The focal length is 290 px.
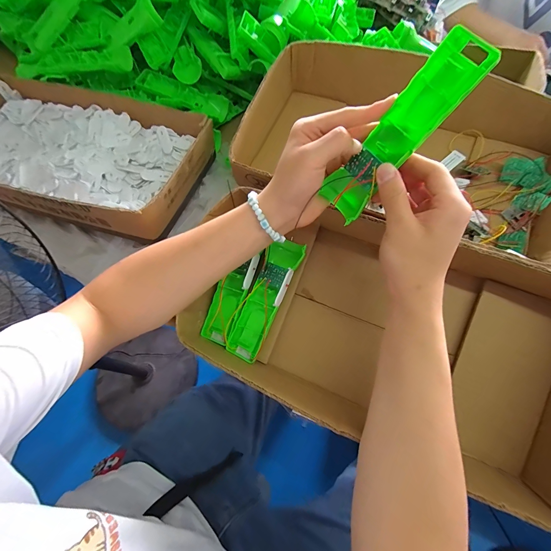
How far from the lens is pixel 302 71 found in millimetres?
451

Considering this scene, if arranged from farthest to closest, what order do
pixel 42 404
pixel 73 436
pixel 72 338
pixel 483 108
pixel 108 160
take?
pixel 73 436 > pixel 108 160 > pixel 483 108 > pixel 72 338 > pixel 42 404

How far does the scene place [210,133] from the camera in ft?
1.474

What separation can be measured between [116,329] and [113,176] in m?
0.277

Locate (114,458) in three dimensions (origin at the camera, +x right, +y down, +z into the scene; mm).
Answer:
(-271, 308, 482)

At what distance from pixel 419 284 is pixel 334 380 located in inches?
6.67

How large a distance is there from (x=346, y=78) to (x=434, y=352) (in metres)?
0.431

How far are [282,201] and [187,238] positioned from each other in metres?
0.105

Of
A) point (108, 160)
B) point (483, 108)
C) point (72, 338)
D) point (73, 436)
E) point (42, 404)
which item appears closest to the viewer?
point (42, 404)

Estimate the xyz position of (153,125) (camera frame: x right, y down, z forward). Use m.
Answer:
(-0.208, -0.256, 0.485)

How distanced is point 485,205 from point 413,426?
316 millimetres

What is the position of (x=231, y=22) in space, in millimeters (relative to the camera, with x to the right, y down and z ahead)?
(-75, -433, 489)

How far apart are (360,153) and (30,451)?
1350 millimetres

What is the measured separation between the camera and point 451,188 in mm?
225

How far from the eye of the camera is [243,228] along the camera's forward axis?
290 mm

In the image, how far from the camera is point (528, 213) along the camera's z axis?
0.367 metres

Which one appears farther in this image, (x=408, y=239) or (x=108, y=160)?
(x=108, y=160)

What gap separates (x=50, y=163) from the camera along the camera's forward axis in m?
0.436

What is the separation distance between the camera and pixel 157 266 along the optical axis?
287 millimetres

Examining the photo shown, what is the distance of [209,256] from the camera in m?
0.297

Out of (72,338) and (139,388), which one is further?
(139,388)

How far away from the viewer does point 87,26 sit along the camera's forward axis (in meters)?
0.492

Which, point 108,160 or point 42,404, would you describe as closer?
point 42,404
